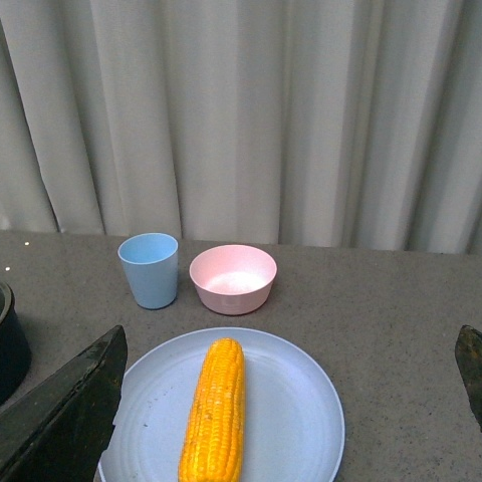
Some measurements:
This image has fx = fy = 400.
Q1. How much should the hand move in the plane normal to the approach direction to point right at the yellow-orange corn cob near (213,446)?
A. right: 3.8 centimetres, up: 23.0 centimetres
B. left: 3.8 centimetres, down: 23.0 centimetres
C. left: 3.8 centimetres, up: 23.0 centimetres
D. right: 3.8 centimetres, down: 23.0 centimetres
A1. B. left: 3.8 centimetres, down: 23.0 centimetres

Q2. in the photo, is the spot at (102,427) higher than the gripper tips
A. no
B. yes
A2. A. no

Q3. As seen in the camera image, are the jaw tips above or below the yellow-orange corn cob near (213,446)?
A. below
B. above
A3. B. above

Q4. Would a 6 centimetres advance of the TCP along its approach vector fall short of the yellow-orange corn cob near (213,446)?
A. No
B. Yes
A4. B. Yes

